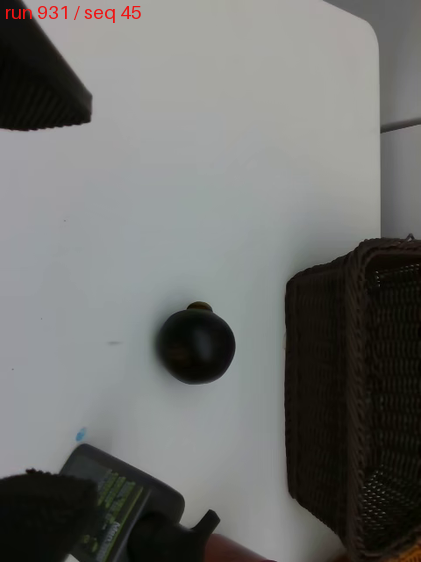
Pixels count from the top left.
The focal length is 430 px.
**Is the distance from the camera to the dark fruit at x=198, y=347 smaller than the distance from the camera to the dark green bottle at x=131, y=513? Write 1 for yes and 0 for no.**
0

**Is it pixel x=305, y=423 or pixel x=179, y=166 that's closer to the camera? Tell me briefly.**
Going with pixel x=179, y=166.

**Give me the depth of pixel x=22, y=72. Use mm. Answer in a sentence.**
The camera is 80 millimetres from pixel x=22, y=72.

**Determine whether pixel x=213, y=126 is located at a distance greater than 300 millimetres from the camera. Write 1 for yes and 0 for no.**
1

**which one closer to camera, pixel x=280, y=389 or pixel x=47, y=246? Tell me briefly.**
Closer: pixel x=47, y=246

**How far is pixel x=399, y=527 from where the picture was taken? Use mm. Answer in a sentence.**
It's 486 millimetres away.

